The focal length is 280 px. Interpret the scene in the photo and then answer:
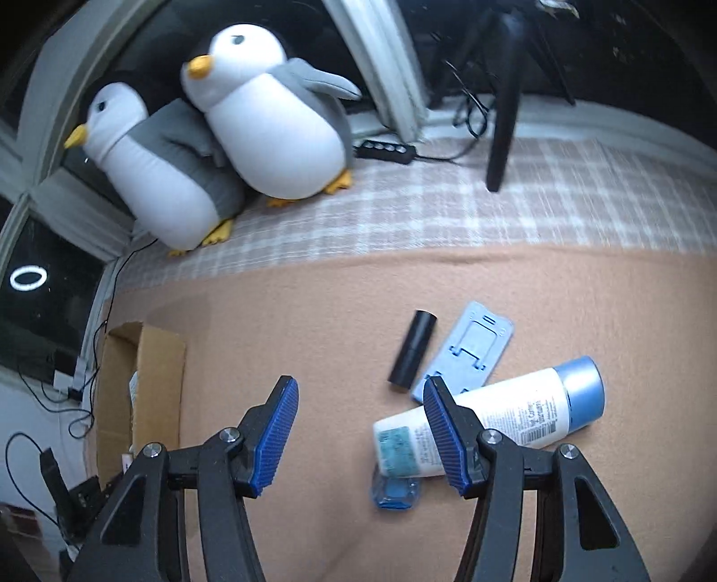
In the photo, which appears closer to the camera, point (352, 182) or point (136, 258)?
point (352, 182)

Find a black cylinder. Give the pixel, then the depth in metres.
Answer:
(412, 349), 0.177 metres

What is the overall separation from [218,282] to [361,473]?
25.5 centimetres

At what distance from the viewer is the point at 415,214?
22.9 centimetres

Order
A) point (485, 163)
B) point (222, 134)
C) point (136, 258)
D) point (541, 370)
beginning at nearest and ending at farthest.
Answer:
point (541, 370) → point (222, 134) → point (485, 163) → point (136, 258)

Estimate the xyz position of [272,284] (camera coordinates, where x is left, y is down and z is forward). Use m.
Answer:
(0.085, -0.026, 0.259)

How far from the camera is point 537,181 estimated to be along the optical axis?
197 millimetres

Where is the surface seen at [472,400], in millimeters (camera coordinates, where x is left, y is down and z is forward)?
(-63, 50, 139)

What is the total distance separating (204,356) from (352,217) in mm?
214

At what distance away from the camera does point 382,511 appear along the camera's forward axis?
0.515ft

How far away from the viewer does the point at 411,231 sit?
0.737 feet

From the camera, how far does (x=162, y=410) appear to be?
224 mm

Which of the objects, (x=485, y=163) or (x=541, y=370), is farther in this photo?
(x=485, y=163)

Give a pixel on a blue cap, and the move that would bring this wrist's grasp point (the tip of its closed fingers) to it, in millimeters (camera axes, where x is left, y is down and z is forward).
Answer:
[584,394], offset (-127, 11, -16)

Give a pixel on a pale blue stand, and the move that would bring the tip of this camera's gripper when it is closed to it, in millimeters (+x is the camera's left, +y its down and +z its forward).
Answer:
(470,349), offset (-71, -11, 41)

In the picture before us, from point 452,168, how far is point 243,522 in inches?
11.39

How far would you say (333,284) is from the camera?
23.2 cm

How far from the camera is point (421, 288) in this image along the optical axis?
203mm

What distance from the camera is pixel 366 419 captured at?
0.18 m

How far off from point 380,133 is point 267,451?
1.089 feet
